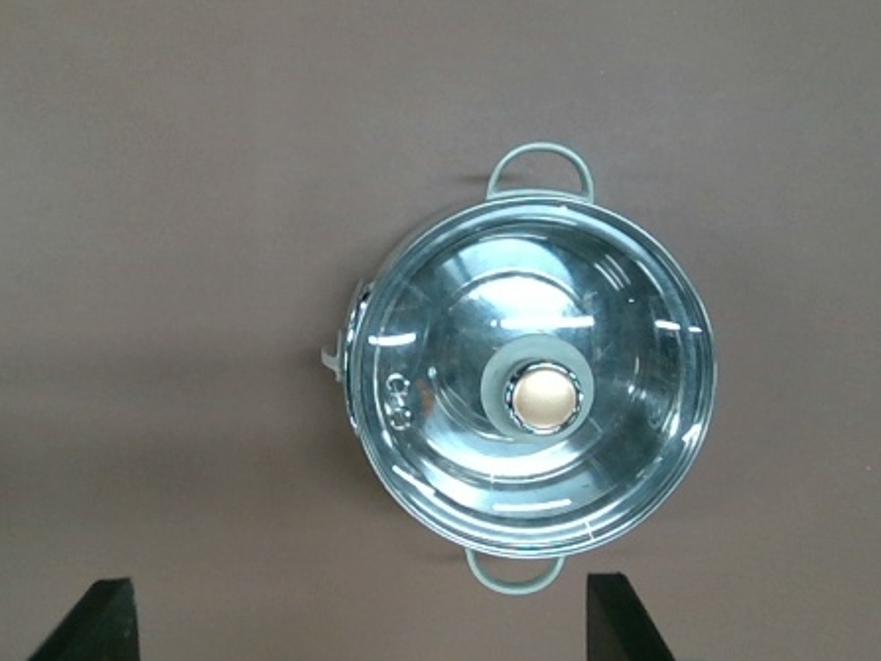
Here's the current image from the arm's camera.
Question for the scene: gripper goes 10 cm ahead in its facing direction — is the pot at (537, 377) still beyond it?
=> yes
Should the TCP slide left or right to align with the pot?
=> right
